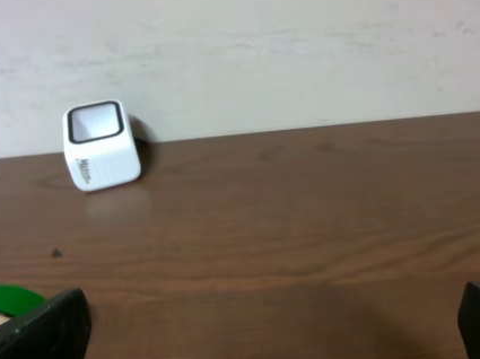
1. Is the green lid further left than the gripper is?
Yep.
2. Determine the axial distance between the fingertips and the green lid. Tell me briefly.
0.12 m along the approach axis.
